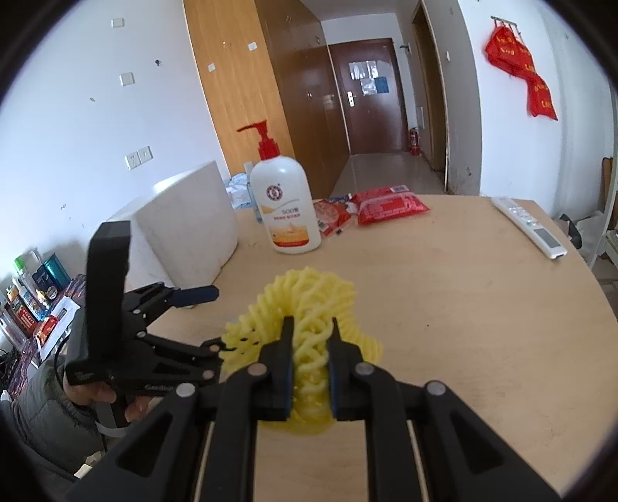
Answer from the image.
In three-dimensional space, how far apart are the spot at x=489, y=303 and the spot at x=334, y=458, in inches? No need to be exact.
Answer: 9 inches
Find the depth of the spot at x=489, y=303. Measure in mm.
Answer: 202 millimetres
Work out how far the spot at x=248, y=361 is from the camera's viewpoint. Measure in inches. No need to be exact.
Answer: 4 inches
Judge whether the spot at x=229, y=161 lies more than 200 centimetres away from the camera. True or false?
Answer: false
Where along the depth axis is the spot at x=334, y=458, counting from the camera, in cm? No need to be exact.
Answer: 13 centimetres
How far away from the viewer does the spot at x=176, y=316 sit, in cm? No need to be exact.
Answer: 30 centimetres
